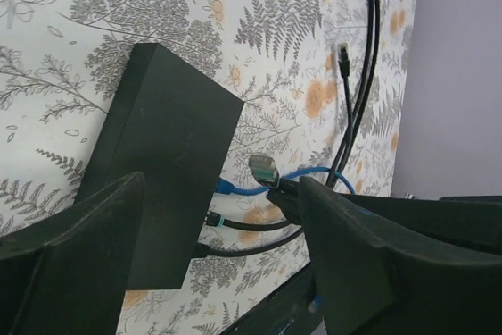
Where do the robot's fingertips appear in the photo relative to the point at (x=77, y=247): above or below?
The robot's fingertips appear above the point at (x=77, y=247) in the photo.
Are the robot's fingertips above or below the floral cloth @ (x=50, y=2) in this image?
In the image, the robot's fingertips are below the floral cloth @ (x=50, y=2).
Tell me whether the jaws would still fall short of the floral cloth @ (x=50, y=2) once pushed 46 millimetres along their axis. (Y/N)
Y.
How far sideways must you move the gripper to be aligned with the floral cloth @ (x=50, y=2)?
It comes to 0.095 metres left.
